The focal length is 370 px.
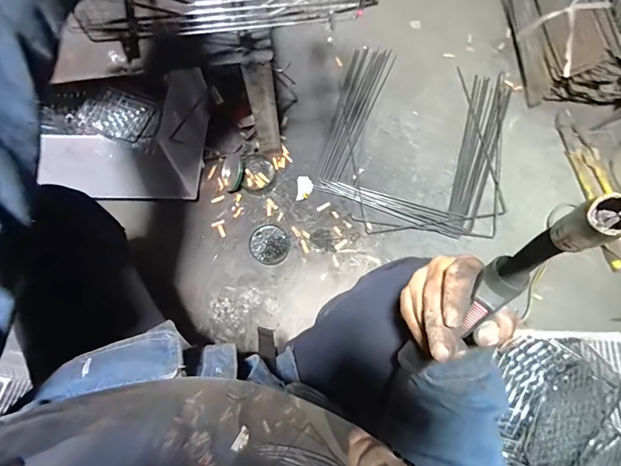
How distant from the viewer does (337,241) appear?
3.041 feet

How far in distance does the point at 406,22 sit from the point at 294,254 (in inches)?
29.40

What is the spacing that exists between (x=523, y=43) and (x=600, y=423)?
2.970 feet

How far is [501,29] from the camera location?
1068 millimetres

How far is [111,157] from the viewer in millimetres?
715

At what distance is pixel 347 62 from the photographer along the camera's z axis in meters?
1.057

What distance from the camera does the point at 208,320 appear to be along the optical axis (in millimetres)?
880

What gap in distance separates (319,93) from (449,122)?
365 mm

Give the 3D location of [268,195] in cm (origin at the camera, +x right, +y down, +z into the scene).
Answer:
(-10.7, -9.6, 95.4)

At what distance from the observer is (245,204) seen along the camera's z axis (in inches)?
37.20

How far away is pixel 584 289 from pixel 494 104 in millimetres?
521

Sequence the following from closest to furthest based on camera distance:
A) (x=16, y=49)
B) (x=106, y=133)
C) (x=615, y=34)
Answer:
(x=16, y=49) → (x=106, y=133) → (x=615, y=34)

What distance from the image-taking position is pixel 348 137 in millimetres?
997

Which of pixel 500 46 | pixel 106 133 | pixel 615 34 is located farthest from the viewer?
pixel 500 46

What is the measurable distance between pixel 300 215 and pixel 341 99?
0.351 m

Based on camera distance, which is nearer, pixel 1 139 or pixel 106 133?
pixel 1 139

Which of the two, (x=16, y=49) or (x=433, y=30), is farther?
(x=433, y=30)

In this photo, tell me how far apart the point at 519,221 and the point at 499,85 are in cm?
39.0

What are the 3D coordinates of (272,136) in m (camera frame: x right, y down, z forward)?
(-0.085, -0.216, 0.841)

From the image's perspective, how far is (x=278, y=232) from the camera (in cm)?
89.7

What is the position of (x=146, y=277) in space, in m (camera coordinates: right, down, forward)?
(-0.390, 0.106, 0.889)

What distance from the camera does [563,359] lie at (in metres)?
0.605
